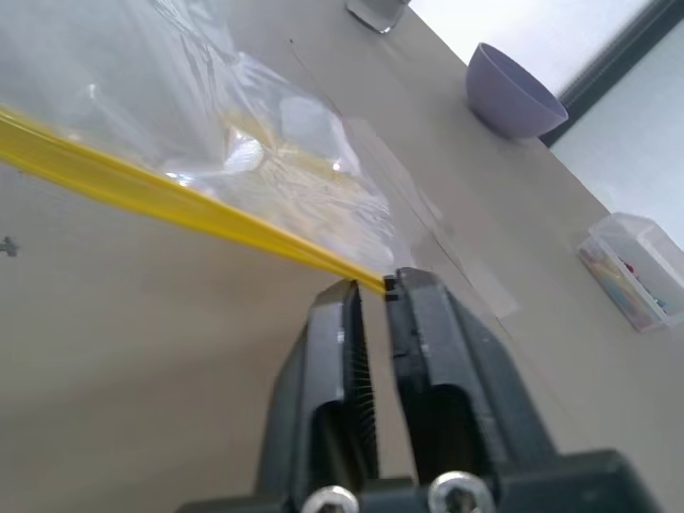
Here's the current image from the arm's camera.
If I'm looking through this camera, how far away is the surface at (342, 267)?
3.7 inches.
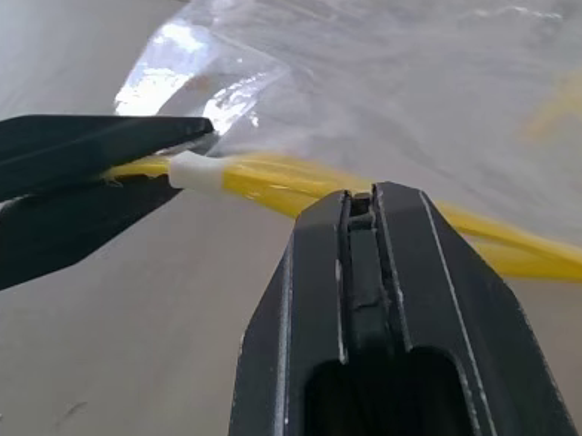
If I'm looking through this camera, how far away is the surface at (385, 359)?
2.5 inches.
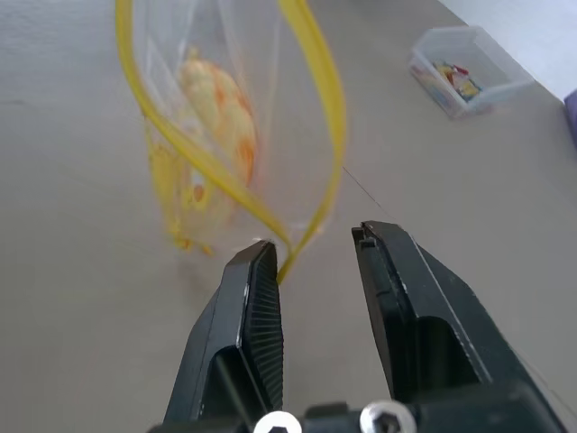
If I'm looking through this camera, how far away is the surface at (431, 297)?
2.5 inches.
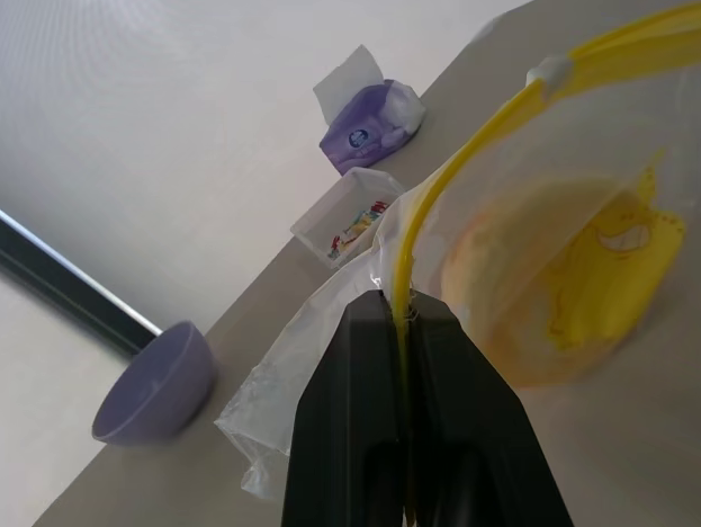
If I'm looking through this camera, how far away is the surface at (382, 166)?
23.3 inches.
